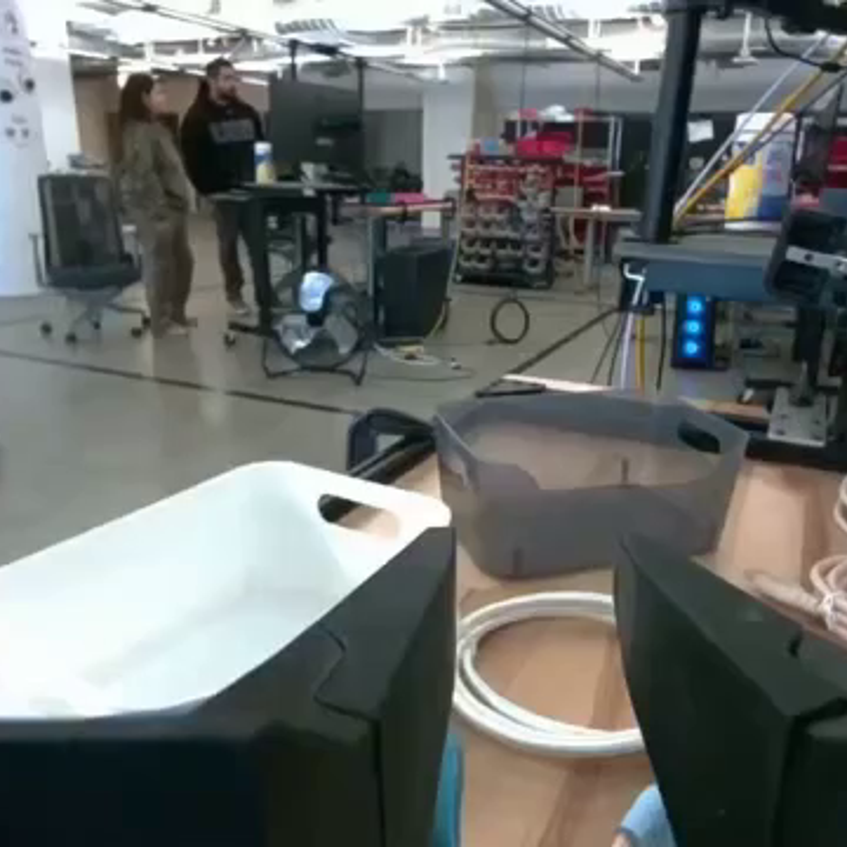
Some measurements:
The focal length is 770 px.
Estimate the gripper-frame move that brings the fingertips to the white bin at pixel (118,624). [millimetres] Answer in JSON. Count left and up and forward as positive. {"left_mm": 178, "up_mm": -155, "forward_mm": 213}
